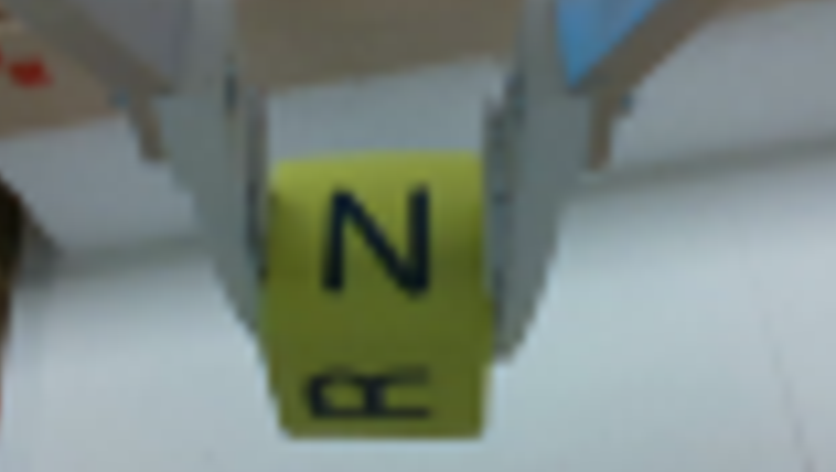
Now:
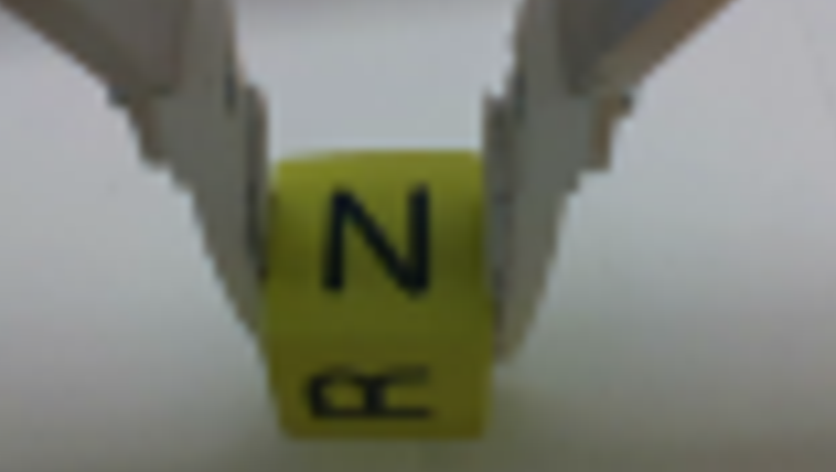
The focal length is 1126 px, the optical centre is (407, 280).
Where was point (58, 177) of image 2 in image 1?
[166, 454]
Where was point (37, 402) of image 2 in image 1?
out of view
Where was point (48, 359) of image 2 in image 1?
out of view
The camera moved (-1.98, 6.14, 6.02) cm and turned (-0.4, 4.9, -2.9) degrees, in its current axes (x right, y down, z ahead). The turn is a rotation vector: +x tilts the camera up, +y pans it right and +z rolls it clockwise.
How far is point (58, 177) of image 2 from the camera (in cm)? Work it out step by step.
In image 1: (166, 454)
Lens distortion: small
Corrected for the turn = (166, 454) rotated by (0.4, -4.9, 2.9) degrees = (55, 435)
Shift in y = 435 − 177 = 258 px
Pixels from centre = 435 − 280 = 155 px
Depth = (focal length × move down − pixels from centre × move ahead) ÷ shift = (1126 × 6.14 − 155 × 6.02) ÷ 258 = (6913.64 − 933.1) ÷ 258 = 5980.54 ÷ 258 = 23.2 cm
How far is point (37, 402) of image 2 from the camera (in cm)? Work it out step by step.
In image 1: out of view, so can't triangulate
Estimated depth ≈ 20.5 cm
